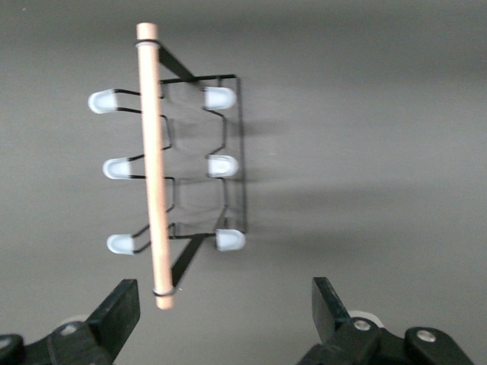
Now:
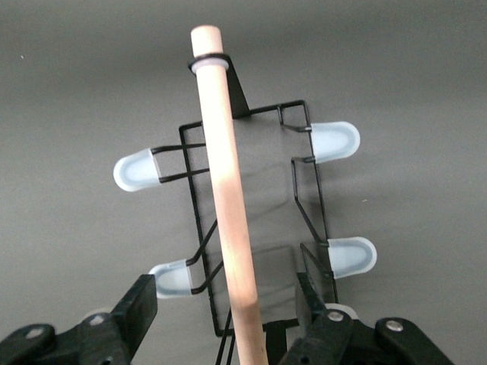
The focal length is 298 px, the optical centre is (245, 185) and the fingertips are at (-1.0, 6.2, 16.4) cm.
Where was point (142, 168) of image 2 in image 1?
[108, 100]
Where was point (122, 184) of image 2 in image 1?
[95, 108]
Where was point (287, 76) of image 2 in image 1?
[226, 55]
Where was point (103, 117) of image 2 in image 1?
[87, 67]
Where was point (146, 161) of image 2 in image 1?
[111, 96]
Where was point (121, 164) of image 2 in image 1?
[94, 96]
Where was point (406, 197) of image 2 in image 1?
[303, 154]
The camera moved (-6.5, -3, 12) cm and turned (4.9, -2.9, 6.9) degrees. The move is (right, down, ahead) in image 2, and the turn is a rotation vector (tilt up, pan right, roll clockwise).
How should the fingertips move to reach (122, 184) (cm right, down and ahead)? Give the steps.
Match in image 1: (95, 108)
Lens distortion: small
With the camera's turn undone = (95, 108) rotated by (-4.9, 2.9, -6.9) degrees = (109, 153)
Disparity in y = 153 - 184 = -31 px
Pixels from centre = 153 - 185 = -32 px
Depth = (focal length · move down - pixels from centre · move ahead) / disparity = (298 · (-3) - (-32) · 12) / (-31) = (-894 - (-384)) / (-31) = -510 / (-31) = 16.5 cm
Right of the camera = (x - centre x) · depth / focal length = (122 - 245) · 16.5 / 298 = -6.8 cm
Down from the camera = (y - centre y) · depth / focal length = (184 - 185) · 16.5 / 298 = -0.1 cm
Offset = (right, down, depth) - fingertips = (-6.8, -0.1, 16.5) - (-1.0, 6.2, 16.4) = (-5.8, -6.3, 0.1) cm
Is that point where the fingertips would close? no
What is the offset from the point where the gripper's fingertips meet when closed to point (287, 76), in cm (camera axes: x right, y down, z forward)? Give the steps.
Match in image 1: (226, 55)
Lens distortion: small
With the camera's turn undone = (226, 55) rotated by (-4.9, 2.9, -6.9) degrees = (228, 87)
Disparity in x = 228 - 287 = -59 px
Pixels from centre = 228 - 245 = -17 px
Depth = (focal length · move right - pixels from centre · move ahead) / disparity = (298 · (-6.5) - (-17) · 12) / (-59) = (-1937 - (-204)) / (-59) = -1733 / (-59) = 29.4 cm
Right of the camera = (x - centre x) · depth / focal length = (287 - 245) · 29.4 / 298 = 4.1 cm
Down from the camera = (y - centre y) · depth / focal length = (76 - 185) · 29.4 / 298 = -10.8 cm
Offset = (right, down, depth) - fingertips = (4.1, -10.8, 29.4) - (-1.0, 6.2, 16.4) = (5.1, -17.0, 13.0) cm
Is that point where the fingertips would close? no
